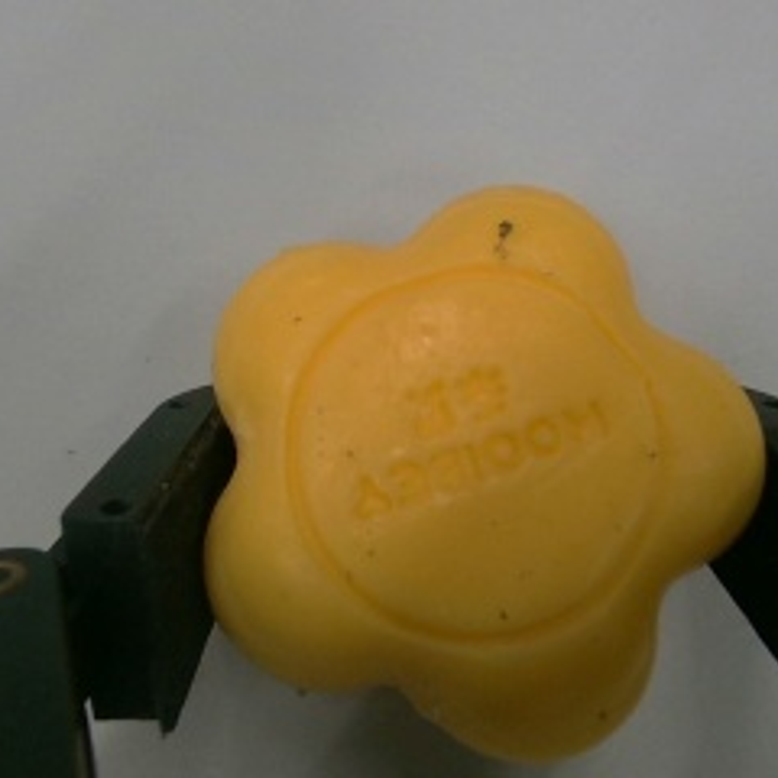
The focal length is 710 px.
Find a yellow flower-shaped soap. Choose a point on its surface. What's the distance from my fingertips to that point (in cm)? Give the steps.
Where the fingertips would meet: at (452, 436), depth: about 11.4 cm
Yellow flower-shaped soap: at (500, 468), depth: about 6.7 cm
Ahead = object depth - fingertip depth = 6.7 - 11.4 = -4.7 cm
Right of the fingertips: about 0.1 cm
Down from the fingertips: about 0.0 cm
Total distance = sqrt(ahead^2 + right^2 + down^2) = sqrt((-4.7)^2 + 0.1^2 + 0.0^2) = 4.7 cm
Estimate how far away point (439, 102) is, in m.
0.12
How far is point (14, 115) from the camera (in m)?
0.12
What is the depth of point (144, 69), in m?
0.12
